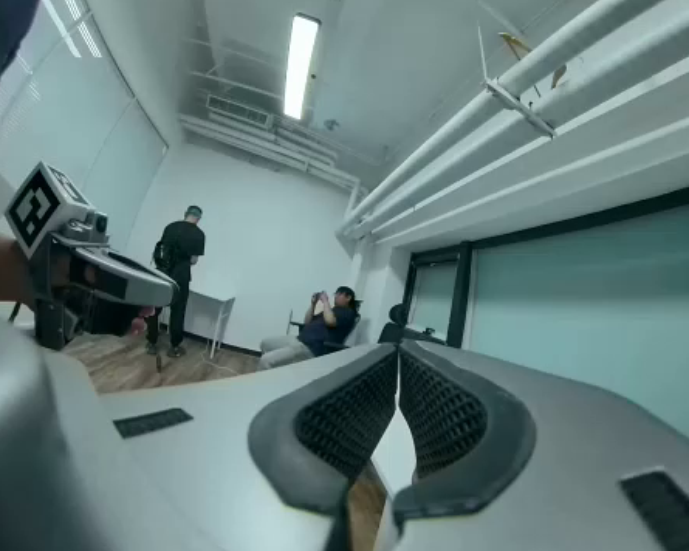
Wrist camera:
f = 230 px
Query: How far is the spot at pixel (313, 129) from the spot at pixel (434, 246)? Measure in meters.
Result: roughly 2.49 m
Query: What distance separates the spot at pixel (324, 277) from the spot at pixel (285, 325)? Measure in meters.
Result: roughly 0.88 m
Query: Could you check if the spot at pixel (287, 154) is closer to the camera than 1 m? Reply YES or NO.
Result: NO
Query: Checking: how far is the spot at pixel (287, 154) from the spot at pixel (298, 310)? Measure in meters.
Result: roughly 2.21 m
Query: Estimate depth: the spot at pixel (313, 129). Measure in meters.
Result: roughly 3.08 m
Query: Tell me the distance between the camera and the spot at pixel (324, 277). Measure in meters.
Result: roughly 3.63 m
Query: What's the range from the camera to the spot at pixel (428, 270)? Measure in meters.
Result: roughly 2.46 m
Query: Which one is closer to the lens, the spot at pixel (285, 325) or the spot at pixel (434, 246), in this image?
Result: the spot at pixel (434, 246)
